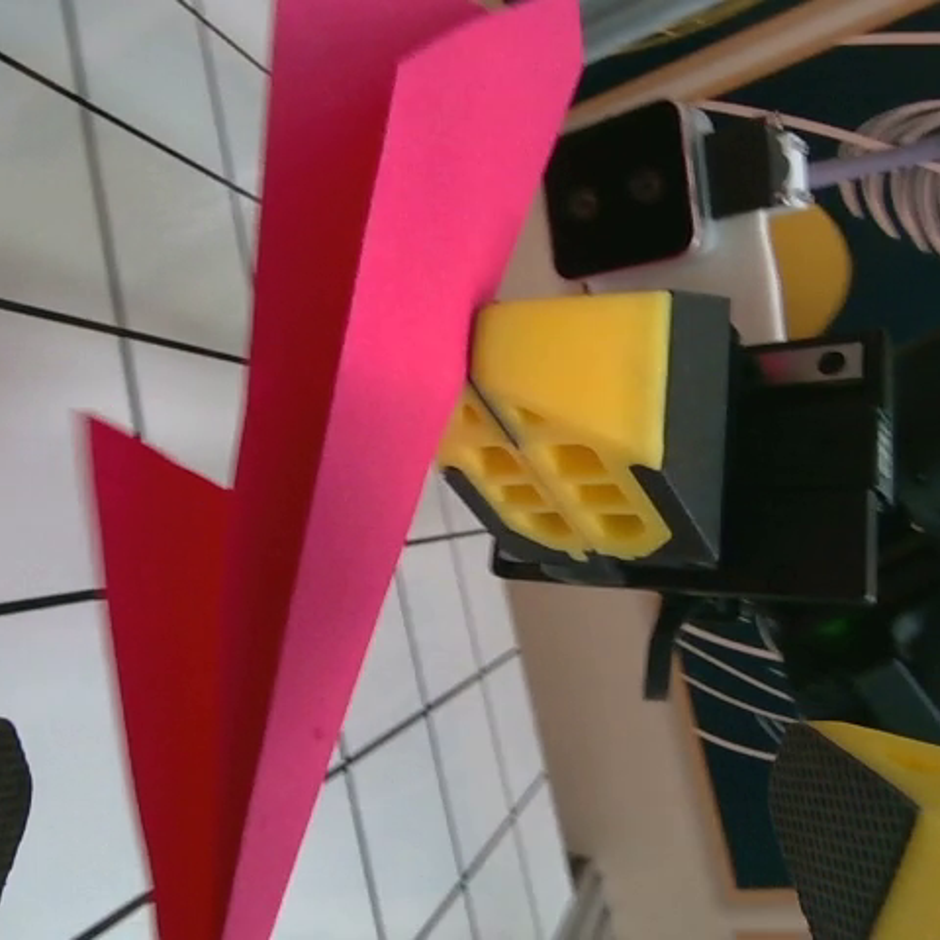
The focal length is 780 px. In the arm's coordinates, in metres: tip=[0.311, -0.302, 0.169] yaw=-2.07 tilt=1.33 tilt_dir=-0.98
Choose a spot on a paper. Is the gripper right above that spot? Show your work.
Paper: at (416, 108)
Spot straight below the gripper: (284, 771)
Error right in the image ≈ -0.025 m (measured in the arm's xy plane; from this camera angle, the point appears right of the landing spot)
Error up in the image ≈ 0.086 m
Image right, in the arm's axes = (cos(yaw), sin(yaw)) = (cos(-2.07), sin(-2.07)) = (-0.479, -0.878)
Image up, in the arm's axes = (-sin(yaw), cos(yaw)) = (0.878, -0.479)
Move = error right · image right + error up · image up = -0.025 · (-0.479, -0.878) + 0.086 · (0.878, -0.479) = (0.087, -0.019) m
Target = tip + move = (0.311, -0.302) + (0.087, -0.019) = (0.398, -0.321) m
Distance to move = √(0.087² + (-0.019)²) = 0.089 m
Lined up (within 0.02 m)? 0.089 ≥ 0.02, so no
